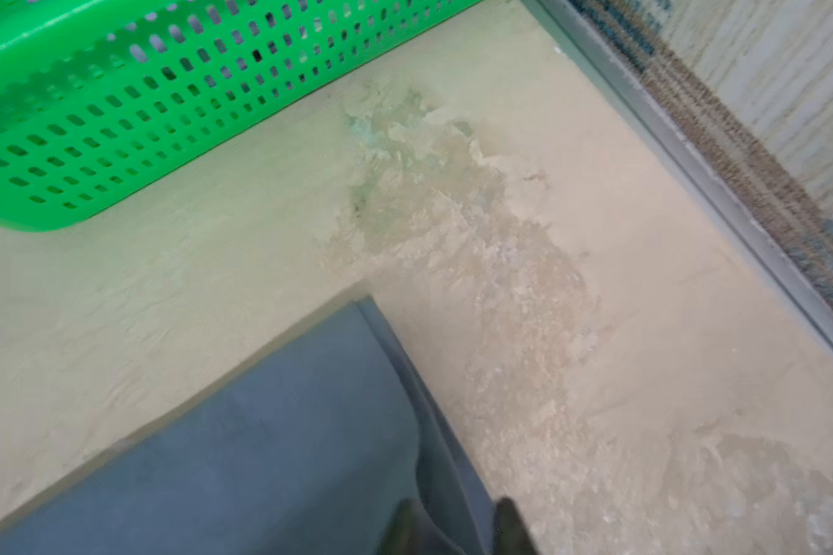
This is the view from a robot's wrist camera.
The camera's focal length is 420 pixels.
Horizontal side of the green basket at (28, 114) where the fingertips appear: right
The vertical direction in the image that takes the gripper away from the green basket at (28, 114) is down.
